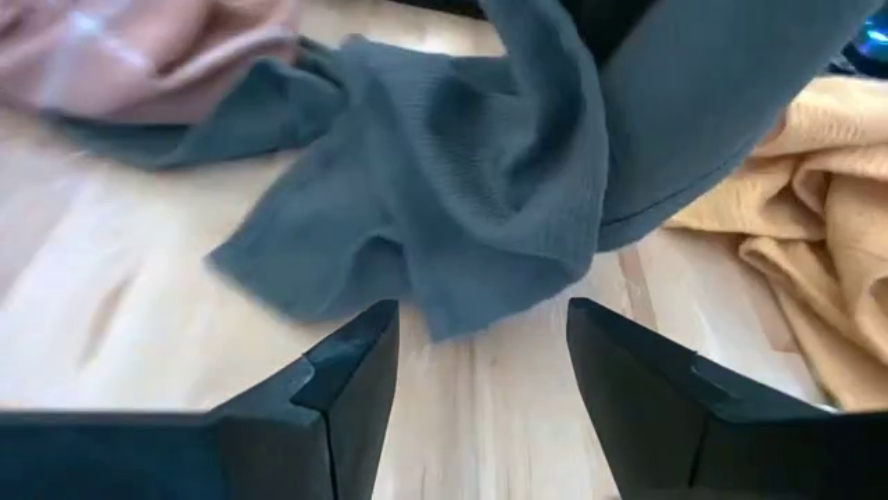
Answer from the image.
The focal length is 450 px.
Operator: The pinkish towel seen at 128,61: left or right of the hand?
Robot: The answer is left.
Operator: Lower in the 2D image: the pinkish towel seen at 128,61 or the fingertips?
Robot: In the 2D image, the fingertips appear lower than the pinkish towel seen at 128,61.
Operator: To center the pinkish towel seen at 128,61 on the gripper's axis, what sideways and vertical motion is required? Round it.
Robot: Move the gripper 17 cm left and 7 cm up.
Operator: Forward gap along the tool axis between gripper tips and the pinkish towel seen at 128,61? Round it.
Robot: Roughly 15 cm.
